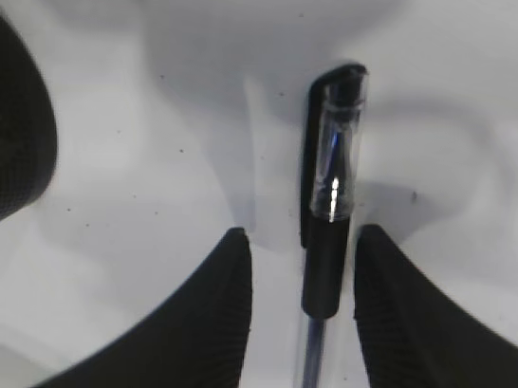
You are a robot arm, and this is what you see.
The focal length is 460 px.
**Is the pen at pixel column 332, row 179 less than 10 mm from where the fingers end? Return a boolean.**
False

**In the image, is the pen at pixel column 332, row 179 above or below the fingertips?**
Above

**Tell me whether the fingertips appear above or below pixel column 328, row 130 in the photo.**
Below

